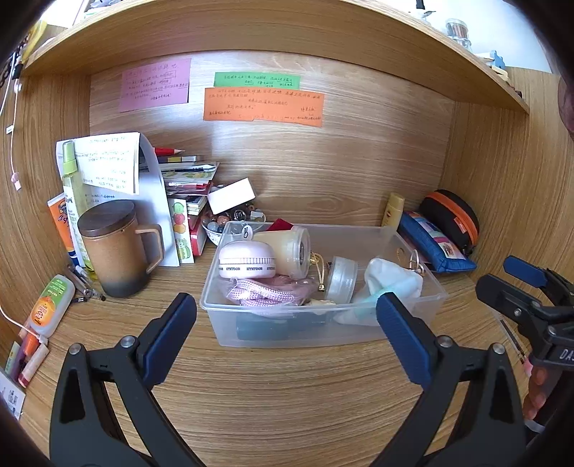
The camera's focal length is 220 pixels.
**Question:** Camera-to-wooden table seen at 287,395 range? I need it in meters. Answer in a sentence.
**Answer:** In camera coordinates, the wooden table seen at 287,395 has a depth of 0.17 metres.

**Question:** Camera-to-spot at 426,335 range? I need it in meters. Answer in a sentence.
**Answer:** In camera coordinates, the spot at 426,335 has a depth of 0.06 metres.

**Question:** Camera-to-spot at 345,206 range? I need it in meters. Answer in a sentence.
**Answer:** In camera coordinates, the spot at 345,206 has a depth of 0.44 metres.

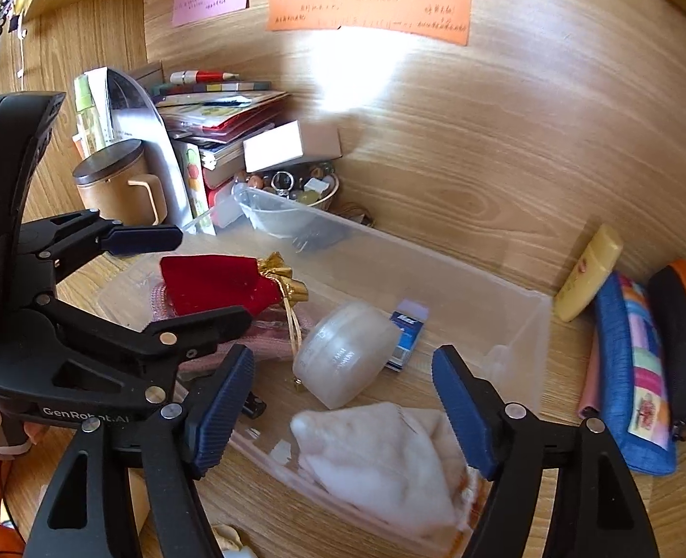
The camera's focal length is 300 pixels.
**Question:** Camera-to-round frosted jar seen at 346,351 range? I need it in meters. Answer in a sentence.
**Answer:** In camera coordinates, the round frosted jar seen at 346,351 has a depth of 0.15 metres.

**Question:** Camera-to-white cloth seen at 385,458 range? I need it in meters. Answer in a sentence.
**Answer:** In camera coordinates, the white cloth seen at 385,458 has a depth of 0.09 metres.

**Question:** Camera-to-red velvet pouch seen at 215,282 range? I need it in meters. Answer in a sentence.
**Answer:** In camera coordinates, the red velvet pouch seen at 215,282 has a depth of 0.17 metres.

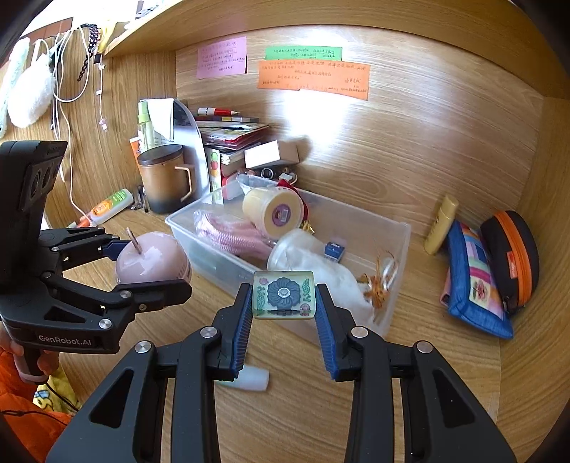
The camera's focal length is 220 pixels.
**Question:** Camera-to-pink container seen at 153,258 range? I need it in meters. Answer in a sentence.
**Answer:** In camera coordinates, the pink container seen at 153,258 has a depth of 0.13 metres.

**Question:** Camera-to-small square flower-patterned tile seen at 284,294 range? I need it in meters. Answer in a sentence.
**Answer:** In camera coordinates, the small square flower-patterned tile seen at 284,294 has a depth of 0.12 metres.

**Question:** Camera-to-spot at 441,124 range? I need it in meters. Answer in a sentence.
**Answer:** In camera coordinates, the spot at 441,124 has a depth of 0.24 metres.

